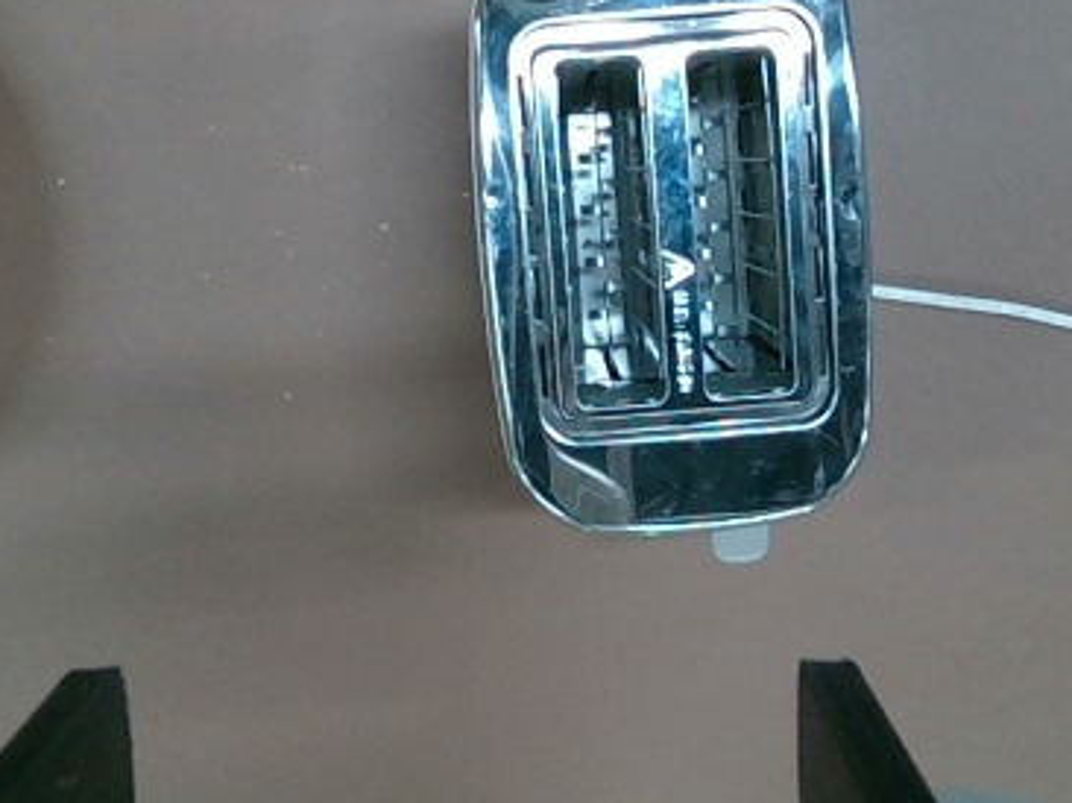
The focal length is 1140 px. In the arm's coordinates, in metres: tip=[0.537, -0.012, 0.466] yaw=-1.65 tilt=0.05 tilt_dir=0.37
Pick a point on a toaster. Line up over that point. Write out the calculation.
Toaster: at (672, 218)
Where the gripper would land: (523, 371)
Error right in the image ≈ 0.059 m
Error up in the image ≈ 0.061 m
Image right, in the arm's axes = (cos(yaw), sin(yaw)) = (cos(-1.65), sin(-1.65)) = (-0.079, -0.997)
Image up, in the arm's axes = (-sin(yaw), cos(yaw)) = (0.997, -0.079)
Move = error right * image right + error up * image up = 0.059 * (-0.079, -0.997) + 0.061 * (0.997, -0.079) = (0.056, -0.064) m
New position = tip + move = (0.537, -0.012) + (0.056, -0.064) = (0.593, -0.076) m
Length of the move = sqrt(0.056^2 + (-0.064)^2) = 0.085 m
Lined up before the move (within 0.02 m)? 0.085 >= 0.02, so no
